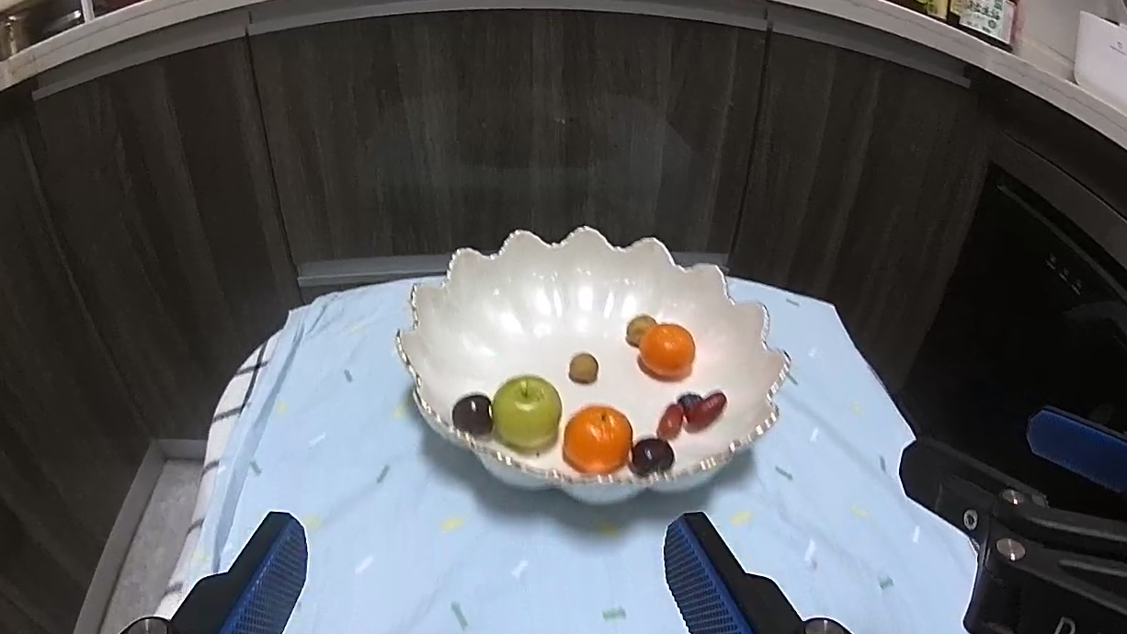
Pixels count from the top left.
### open gripper how much for the green apple?
A) 9.9cm
B) 4.7cm
B)

### Which sits in front relative to the camera, the white scalloped bowl or the green apple?
A) the white scalloped bowl
B) the green apple
B)

### Please give distance of the green apple at (525, 407) from the white scalloped bowl at (509, 312).
A) 14.1cm
B) 6.5cm
C) 3.0cm
D) 30.6cm
A)

